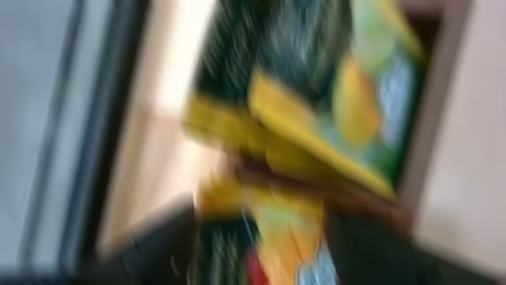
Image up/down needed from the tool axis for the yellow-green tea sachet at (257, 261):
Down.
